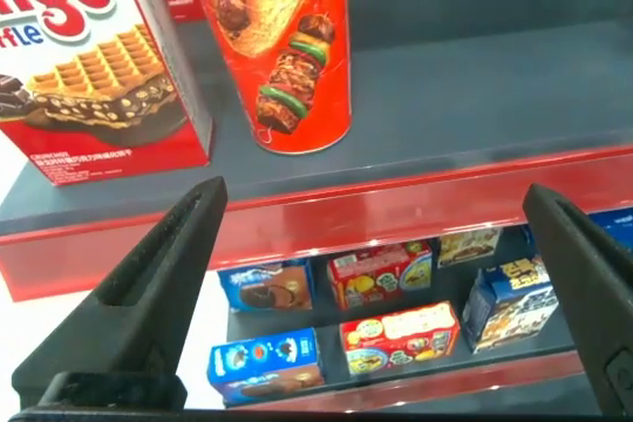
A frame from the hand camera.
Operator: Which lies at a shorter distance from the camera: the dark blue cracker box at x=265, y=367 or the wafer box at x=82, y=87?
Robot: the wafer box
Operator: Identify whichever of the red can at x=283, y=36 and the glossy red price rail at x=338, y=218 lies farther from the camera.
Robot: the glossy red price rail
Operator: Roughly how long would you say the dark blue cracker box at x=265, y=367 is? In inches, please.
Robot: 5.2 in
